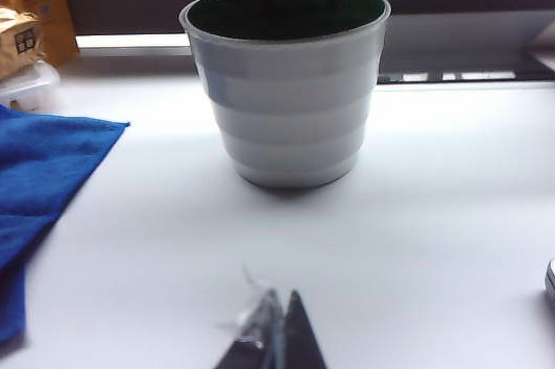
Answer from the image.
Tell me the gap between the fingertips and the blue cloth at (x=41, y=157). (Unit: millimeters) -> My estimate: 418 mm.
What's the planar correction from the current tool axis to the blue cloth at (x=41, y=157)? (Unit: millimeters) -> Shift 252 mm left and 159 mm down.
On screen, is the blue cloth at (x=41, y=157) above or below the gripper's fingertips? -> In the photo, the blue cloth at (x=41, y=157) is above the gripper's fingertips.
